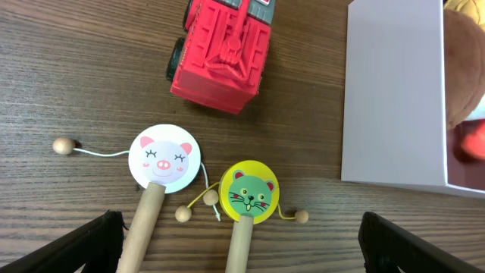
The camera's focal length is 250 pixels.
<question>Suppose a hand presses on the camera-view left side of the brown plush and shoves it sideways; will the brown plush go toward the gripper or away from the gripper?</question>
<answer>Away from the gripper.</answer>
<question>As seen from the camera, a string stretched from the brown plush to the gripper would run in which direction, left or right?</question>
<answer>Left.</answer>
